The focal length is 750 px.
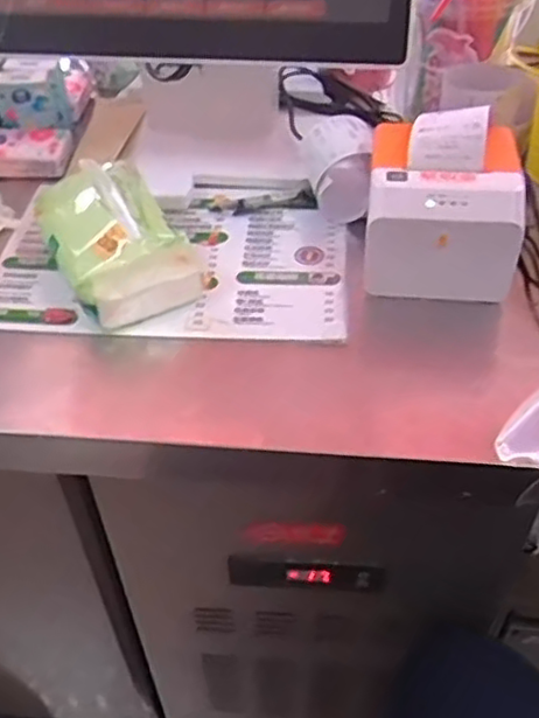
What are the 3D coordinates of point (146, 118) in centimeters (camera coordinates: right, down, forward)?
(-13.1, -25.6, 79.6)

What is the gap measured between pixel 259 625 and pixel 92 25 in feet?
1.845

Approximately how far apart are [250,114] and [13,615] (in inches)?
32.62

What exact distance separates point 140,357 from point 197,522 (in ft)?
0.472

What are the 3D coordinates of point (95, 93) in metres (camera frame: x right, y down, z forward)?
(-0.206, -0.312, 0.880)

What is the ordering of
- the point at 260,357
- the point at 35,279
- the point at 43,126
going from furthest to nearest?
the point at 43,126 > the point at 35,279 > the point at 260,357

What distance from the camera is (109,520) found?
23.96 inches

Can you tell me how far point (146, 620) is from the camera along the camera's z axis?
0.752 m

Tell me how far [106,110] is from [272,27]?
265 millimetres

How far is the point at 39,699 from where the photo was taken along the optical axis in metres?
1.129

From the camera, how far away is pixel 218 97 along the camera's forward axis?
0.768 metres

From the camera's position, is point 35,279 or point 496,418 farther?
point 35,279

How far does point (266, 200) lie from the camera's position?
0.689 meters

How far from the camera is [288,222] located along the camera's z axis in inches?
26.43

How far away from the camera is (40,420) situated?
1.678 feet

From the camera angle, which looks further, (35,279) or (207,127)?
(207,127)

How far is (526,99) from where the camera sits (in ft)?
2.136

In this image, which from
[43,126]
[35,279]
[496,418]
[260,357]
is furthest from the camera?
[43,126]

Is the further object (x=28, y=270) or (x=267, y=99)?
(x=267, y=99)

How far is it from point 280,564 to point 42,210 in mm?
355

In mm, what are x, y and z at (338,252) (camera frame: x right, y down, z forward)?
(59, -91, 639)

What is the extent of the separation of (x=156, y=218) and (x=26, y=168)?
20.4 cm

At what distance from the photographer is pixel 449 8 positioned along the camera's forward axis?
68.3 cm
